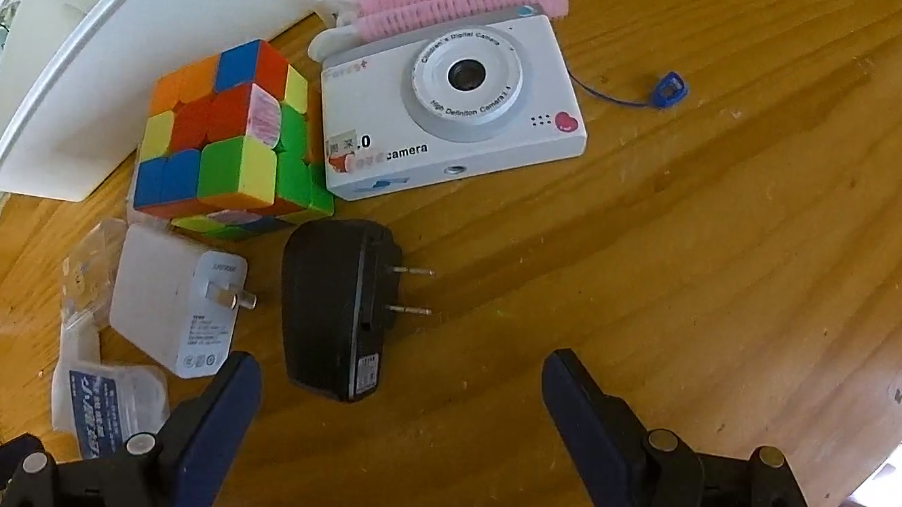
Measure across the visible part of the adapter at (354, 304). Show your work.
True span ≈ 5.8 cm
Edge pixels: (354, 219), (354, 401)
Span in pixels = 401 - 219 = 182 px
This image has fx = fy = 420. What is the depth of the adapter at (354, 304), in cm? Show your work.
Depth = focal length × true span / span in pixels = 420 × 5.8 / 182 = 13.4 cm
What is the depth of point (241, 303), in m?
0.16
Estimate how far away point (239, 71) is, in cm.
12.1
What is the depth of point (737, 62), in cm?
11.9
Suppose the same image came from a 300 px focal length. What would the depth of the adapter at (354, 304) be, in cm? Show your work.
Depth = focal length × true span / span in pixels = 300 × 5.8 / 182 = 9.6 cm
